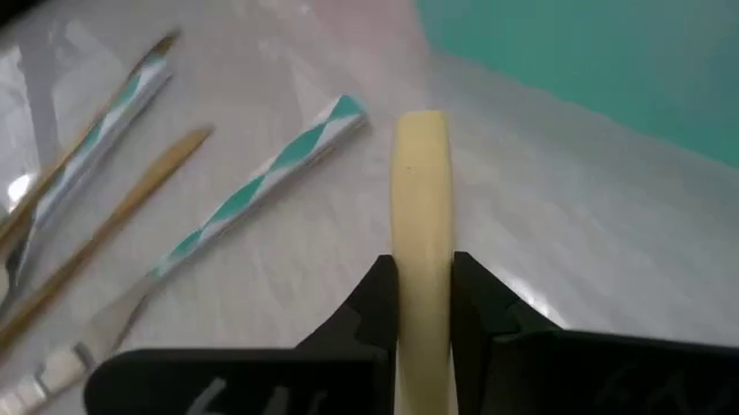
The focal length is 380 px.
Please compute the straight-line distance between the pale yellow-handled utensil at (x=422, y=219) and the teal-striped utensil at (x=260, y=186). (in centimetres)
About 9.4 centimetres
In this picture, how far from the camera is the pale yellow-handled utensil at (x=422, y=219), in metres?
About 0.099 metres
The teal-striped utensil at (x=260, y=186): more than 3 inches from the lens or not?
Yes
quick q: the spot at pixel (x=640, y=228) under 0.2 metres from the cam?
Yes
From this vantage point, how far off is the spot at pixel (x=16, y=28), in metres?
About 0.340 metres
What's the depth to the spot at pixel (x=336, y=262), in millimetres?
About 152 millimetres
